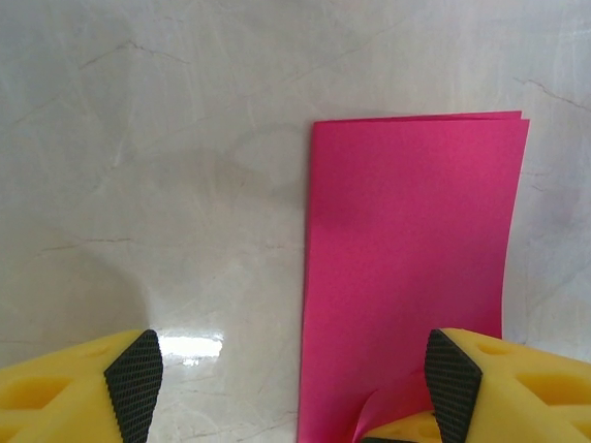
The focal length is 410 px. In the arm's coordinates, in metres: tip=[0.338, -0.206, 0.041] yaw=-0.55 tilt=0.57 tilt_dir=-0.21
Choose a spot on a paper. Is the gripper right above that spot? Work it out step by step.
Paper: at (412, 194)
Spot straight below the gripper: (248, 305)
Error right in the picture: about 0.058 m
Error up in the picture: about 0.024 m
Picture right, in the arm's axes = (cos(yaw), sin(yaw)) = (cos(-0.55), sin(-0.55)) = (0.853, -0.523)
Picture up, in the arm's axes = (-sin(yaw), cos(yaw)) = (0.523, 0.853)
Move = error right * picture right + error up * picture up = 0.058 * (0.853, -0.523) + 0.024 * (0.523, 0.853) = (0.062, -0.010) m
New position = tip + move = (0.338, -0.206) + (0.062, -0.010) = (0.400, -0.216) m
Length of the move = sqrt(0.062^2 + (-0.010)^2) = 0.063 m
Lined up (within 0.02 m)? 0.063 >= 0.02, so no
